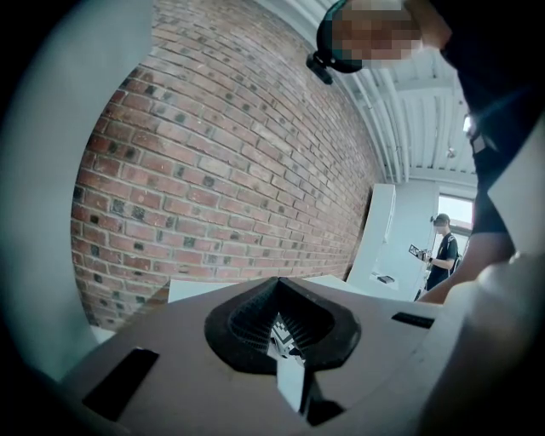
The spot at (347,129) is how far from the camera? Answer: approx. 92 cm
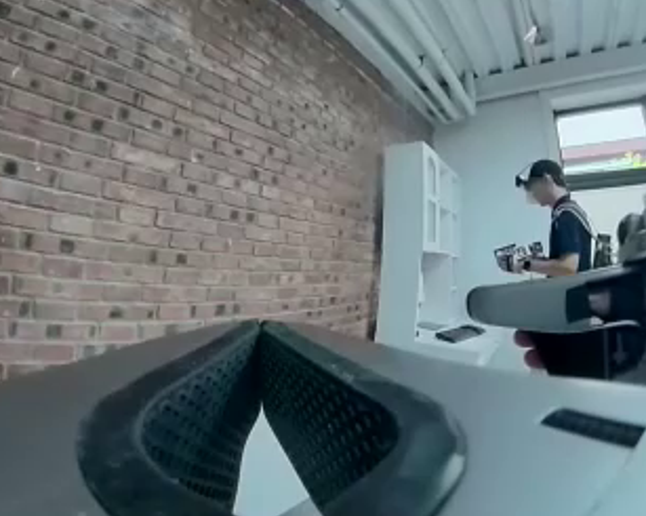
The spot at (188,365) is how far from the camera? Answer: approx. 9 cm
